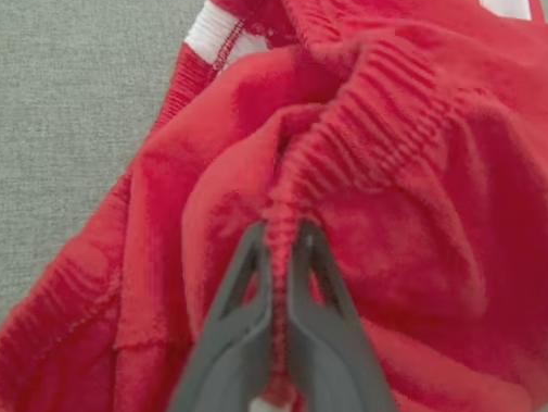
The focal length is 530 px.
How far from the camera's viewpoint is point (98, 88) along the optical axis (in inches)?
7.78

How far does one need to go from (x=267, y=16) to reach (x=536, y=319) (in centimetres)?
12.9

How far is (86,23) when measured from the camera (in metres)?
0.217

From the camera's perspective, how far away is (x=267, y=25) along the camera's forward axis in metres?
0.187

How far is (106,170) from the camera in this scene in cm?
17.7

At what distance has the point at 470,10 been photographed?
18.8cm

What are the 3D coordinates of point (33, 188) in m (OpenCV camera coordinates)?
(-0.077, -0.006, 0.168)

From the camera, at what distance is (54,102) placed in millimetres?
189

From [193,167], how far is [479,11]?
4.84 inches

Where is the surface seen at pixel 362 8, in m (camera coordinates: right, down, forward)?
(0.030, -0.067, 0.179)

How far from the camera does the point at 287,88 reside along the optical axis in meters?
0.145

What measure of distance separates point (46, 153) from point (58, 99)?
2.6cm

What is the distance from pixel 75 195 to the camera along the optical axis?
0.557ft

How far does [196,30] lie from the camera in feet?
0.630

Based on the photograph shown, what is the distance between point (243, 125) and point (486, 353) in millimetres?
86

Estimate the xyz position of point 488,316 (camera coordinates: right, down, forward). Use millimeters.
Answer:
(54, 28, 129)
